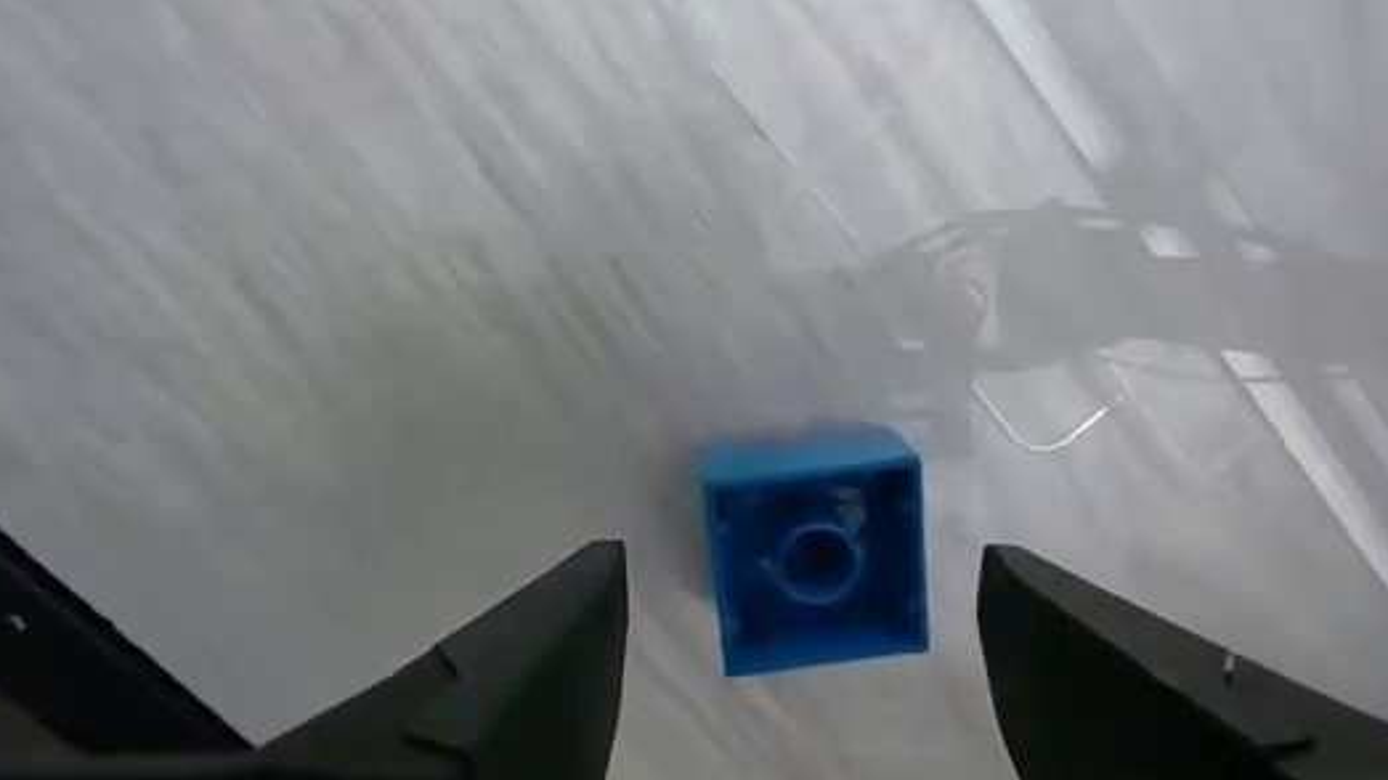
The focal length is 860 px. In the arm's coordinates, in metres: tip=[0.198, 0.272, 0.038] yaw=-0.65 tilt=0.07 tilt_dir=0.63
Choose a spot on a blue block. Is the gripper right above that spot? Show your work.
Blue block: at (808, 550)
Going straight down, the gripper lands at: (797, 510)
Gap right in the picture: about 0.002 m
Gap up in the picture: about -0.007 m
Picture right, in the arm's axes = (cos(yaw), sin(yaw)) = (cos(-0.65), sin(-0.65)) = (0.796, -0.605)
Picture up, in the arm's axes = (-sin(yaw), cos(yaw)) = (0.605, 0.796)
Move = gap right * picture right + gap up * picture up = 0.002 * (0.796, -0.605) + (-0.007) * (0.605, 0.796) = (-0.003, -0.007) m
Goal = tip + move = (0.198, 0.272) + (-0.003, -0.007) = (0.195, 0.265) m
Length of the move = sqrt((-0.003)^2 + (-0.007)^2) = 0.008 m
Lined up (within 0.02 m)? 0.008 < 0.02, so yes
